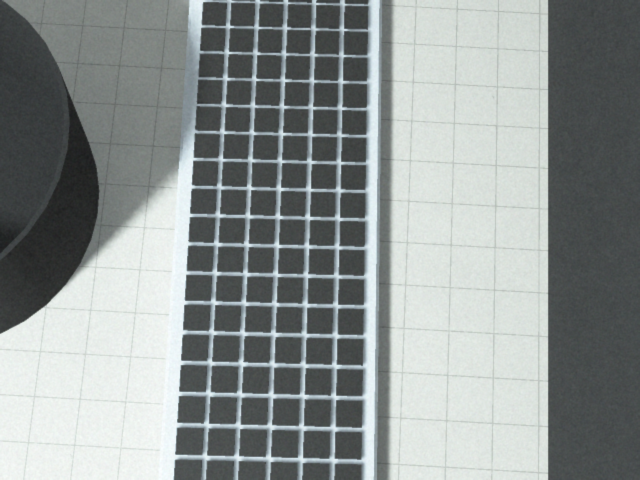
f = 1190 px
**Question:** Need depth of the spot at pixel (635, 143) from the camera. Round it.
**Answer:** 55 cm

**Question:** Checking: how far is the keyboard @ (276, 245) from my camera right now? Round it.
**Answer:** 75 cm

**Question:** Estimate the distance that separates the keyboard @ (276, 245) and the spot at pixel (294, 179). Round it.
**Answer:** 4 cm

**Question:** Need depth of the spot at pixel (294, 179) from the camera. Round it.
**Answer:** 76 cm

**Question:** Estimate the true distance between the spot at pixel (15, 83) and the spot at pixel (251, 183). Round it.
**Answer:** 18 cm

